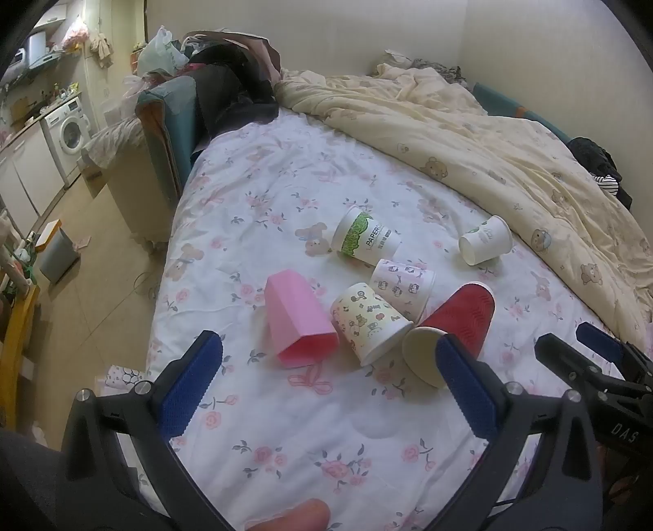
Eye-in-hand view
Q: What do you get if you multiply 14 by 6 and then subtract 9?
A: Seventy-five
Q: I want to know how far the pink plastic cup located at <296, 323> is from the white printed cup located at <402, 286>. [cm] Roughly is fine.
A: 13
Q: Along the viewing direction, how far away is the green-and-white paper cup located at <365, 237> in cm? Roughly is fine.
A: 32
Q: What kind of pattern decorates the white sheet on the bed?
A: The sheet has a print of pink flowers with small leafy sprigs, along with some teddy bears.
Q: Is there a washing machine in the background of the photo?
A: Yes, a white front-loading washing machine stands in the background on the left.
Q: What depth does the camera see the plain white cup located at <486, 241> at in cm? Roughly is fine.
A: 35
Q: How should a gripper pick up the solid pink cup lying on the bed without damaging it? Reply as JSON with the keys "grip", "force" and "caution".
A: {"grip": "close the jaws across opposite sides of the cup's body", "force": "light", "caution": "avoid squeezing hard enough to dent it or knocking the cups beside it"}
